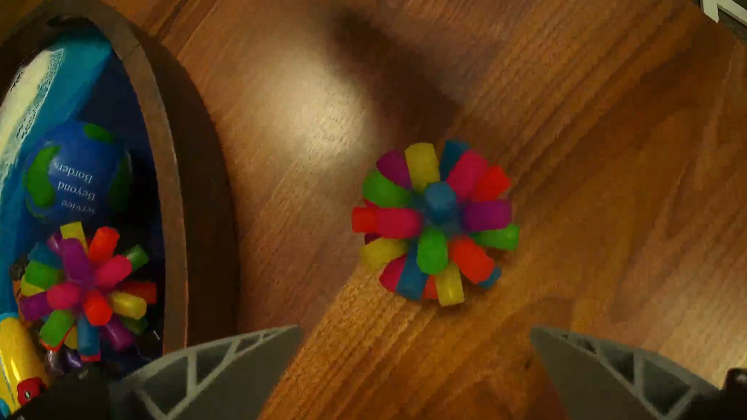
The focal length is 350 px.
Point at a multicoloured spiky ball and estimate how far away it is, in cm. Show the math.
Pixel: (413, 214)
Edges: (420, 143), (448, 304)
Apparent span = √((448 − 420)² + (304 − 143)²) = 163 px
True span ≈ 6.9 cm
Distance from the camera = focal length × true span ÷ apparent span = 350 × 6.9 ÷ 163 = 14.8 cm
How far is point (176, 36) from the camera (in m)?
0.22
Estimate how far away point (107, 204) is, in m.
0.16
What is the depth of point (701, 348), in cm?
17.8
